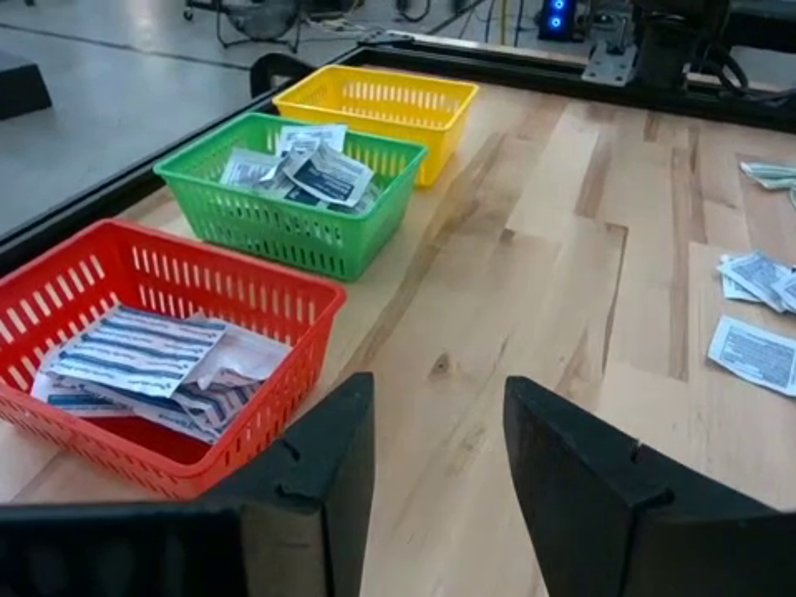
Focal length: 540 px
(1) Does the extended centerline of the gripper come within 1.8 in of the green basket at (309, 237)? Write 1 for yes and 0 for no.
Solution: 0
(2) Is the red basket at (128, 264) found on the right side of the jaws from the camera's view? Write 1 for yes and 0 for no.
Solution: 0
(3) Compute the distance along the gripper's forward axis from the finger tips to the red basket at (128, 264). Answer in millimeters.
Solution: 193 mm
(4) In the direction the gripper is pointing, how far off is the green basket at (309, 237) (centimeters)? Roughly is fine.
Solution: 23 cm
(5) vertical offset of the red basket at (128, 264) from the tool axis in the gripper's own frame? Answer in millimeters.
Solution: 27 mm down
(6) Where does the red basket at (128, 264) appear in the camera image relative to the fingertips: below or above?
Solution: above
